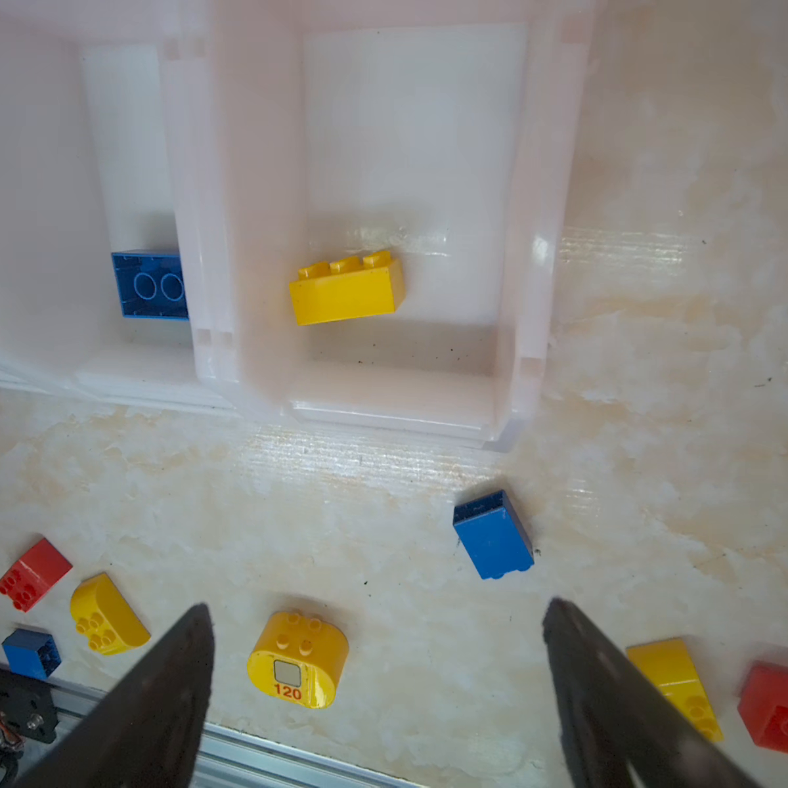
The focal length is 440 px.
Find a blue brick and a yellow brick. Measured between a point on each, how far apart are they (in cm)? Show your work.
Blue brick: at (484, 521), depth ≈ 24.2 cm
Yellow brick: at (349, 288), depth ≈ 19.6 cm
Gap in the image plane ≈ 13.2 cm
Depth gap = 24.2 - 19.6 = 4.6 cm
Straight-line distance = sqrt(gap in the image plane^2 + depth gap^2) = sqrt(13.2^2 + 4.6^2) = 14.0 cm
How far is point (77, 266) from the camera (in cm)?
23.2
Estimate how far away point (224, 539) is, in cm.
31.0
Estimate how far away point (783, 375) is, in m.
0.202
